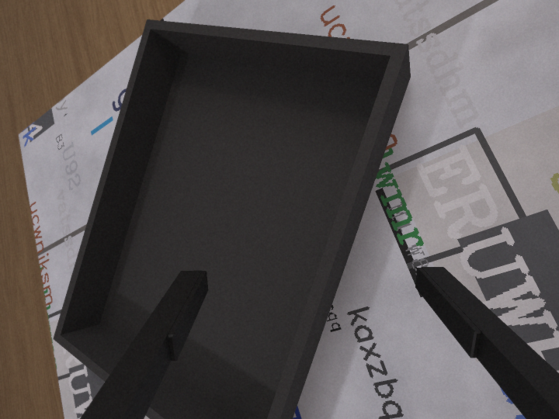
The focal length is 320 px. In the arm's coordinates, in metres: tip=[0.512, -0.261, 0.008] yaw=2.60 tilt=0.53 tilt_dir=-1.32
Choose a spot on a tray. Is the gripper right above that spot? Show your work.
Tray: at (233, 206)
Going straight down, the gripper lands at: (355, 261)
Error right in the picture: about -0.098 m
Error up in the picture: about 0.043 m
Picture right, in the arm's axes = (cos(yaw), sin(yaw)) = (cos(2.60), sin(2.60)) = (-0.857, 0.516)
Picture up, in the arm's axes = (-sin(yaw), cos(yaw)) = (-0.516, -0.857)
Move = error right * picture right + error up * picture up = -0.098 * (-0.857, 0.516) + 0.043 * (-0.516, -0.857) = (0.062, -0.087) m
Target = tip + move = (0.512, -0.261) + (0.062, -0.087) = (0.574, -0.348) m
Length of the move = sqrt(0.062^2 + (-0.087)^2) = 0.107 m
Lined up (within 0.02 m)? 0.107 >= 0.02, so no
